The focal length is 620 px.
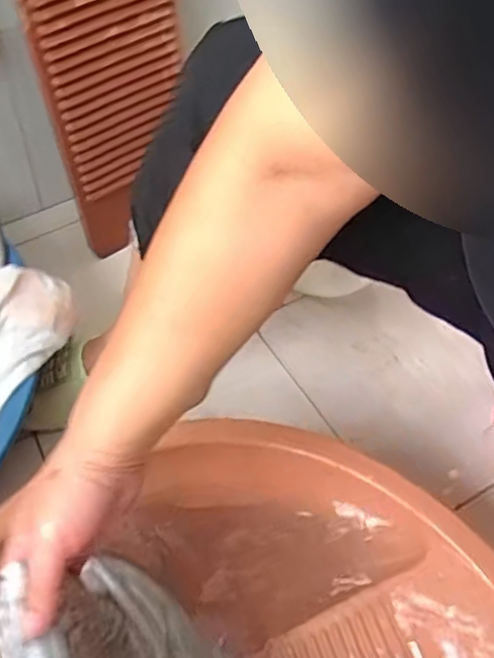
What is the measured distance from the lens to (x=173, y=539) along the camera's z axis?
0.588 m

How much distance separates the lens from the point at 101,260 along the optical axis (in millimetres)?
902

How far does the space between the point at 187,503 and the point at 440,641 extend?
0.219 metres

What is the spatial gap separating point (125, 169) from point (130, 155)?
2.2cm

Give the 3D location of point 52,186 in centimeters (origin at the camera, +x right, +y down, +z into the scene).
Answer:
(-31.1, -22.6, 93.7)

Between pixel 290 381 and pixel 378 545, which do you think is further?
pixel 290 381

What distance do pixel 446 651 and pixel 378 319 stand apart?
40.6cm

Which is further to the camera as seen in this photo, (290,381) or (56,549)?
(290,381)

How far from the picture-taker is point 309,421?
2.493 ft

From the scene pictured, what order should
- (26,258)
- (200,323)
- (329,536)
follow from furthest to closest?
(26,258) → (329,536) → (200,323)

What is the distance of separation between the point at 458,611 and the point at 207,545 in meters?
0.200

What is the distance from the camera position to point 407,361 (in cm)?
80.6

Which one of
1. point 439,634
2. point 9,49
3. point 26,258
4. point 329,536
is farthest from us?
point 26,258

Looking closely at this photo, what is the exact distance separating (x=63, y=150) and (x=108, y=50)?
0.452 feet

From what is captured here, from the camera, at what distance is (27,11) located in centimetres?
61.2

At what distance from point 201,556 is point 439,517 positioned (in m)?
0.200

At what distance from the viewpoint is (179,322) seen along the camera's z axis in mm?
355

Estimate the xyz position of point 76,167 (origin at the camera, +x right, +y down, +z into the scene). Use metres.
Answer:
(-0.223, -0.210, 0.767)

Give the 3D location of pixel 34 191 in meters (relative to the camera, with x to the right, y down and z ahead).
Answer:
(-0.335, -0.216, 0.925)

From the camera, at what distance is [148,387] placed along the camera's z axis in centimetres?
36.5

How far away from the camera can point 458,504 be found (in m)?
0.730

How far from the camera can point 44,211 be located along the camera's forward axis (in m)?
0.948

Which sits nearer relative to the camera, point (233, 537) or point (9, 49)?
point (233, 537)
